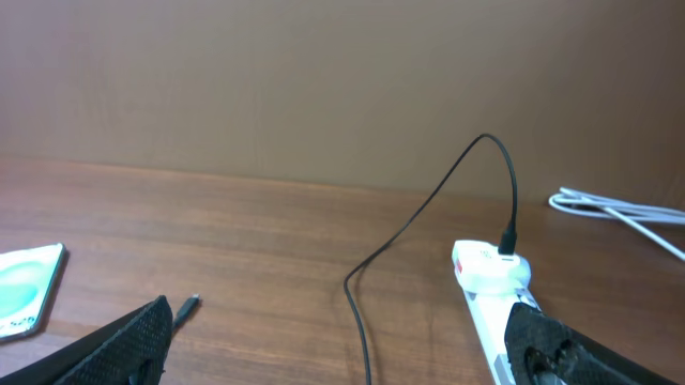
To line the gripper up with the phone, it needs to move 34.2 cm left.
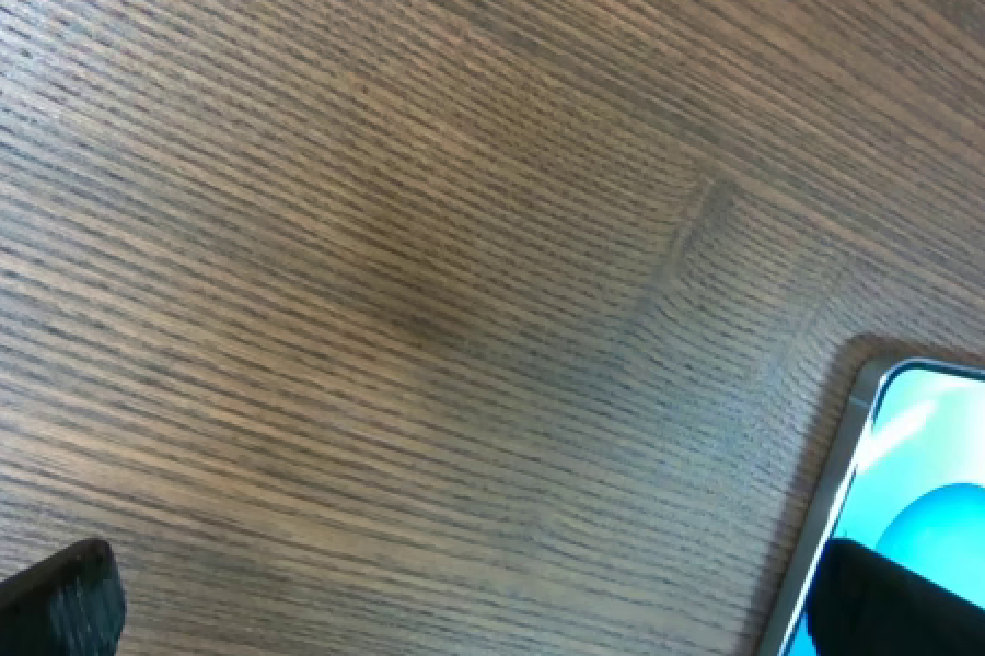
To line the gripper up with the phone, it needs to move 11.3 cm right.
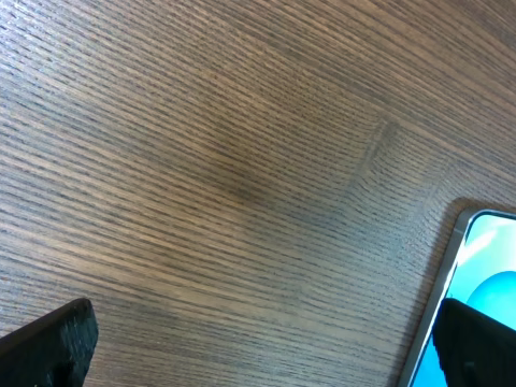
To line the gripper up with the phone, it needs to move 11.2 cm right.
